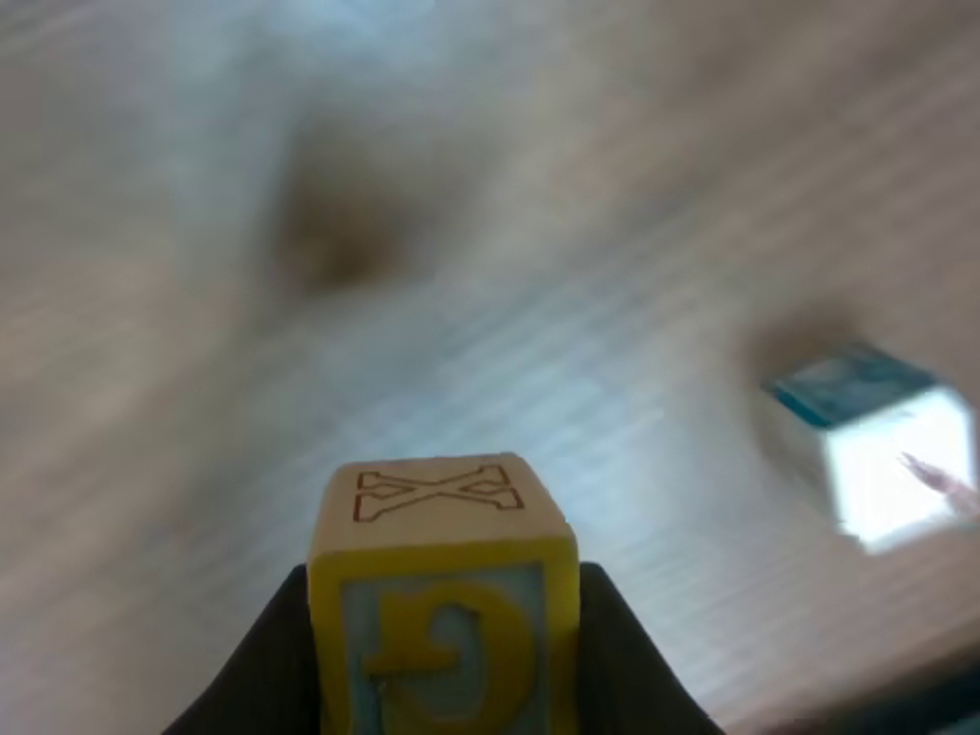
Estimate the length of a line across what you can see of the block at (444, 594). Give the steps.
Actual span: about 3.0 cm
Edges: (309, 594), (578, 594)
Apparent span = 578 - 309 = 269 px
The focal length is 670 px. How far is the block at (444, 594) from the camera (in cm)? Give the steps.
Depth = focal length * actual span / apparent span = 670 * 3.0 / 269 = 7.5 cm
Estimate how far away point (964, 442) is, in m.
0.15
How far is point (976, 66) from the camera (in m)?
0.15
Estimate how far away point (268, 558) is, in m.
0.17
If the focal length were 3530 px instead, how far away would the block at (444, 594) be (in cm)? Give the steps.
Depth = focal length * actual span / apparent span = 3530 * 3.0 / 269 = 39.4 cm
